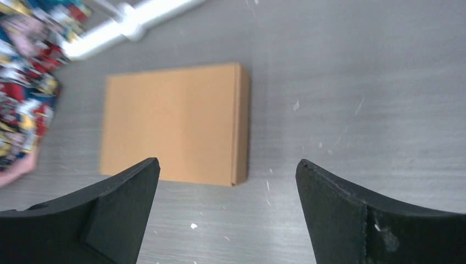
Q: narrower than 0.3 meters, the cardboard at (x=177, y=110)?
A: Yes.
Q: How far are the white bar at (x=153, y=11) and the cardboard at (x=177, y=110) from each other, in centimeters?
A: About 22.5 centimeters.
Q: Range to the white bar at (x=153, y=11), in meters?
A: About 0.459 meters.
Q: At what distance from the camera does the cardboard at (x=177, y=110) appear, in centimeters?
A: About 38.3 centimeters.
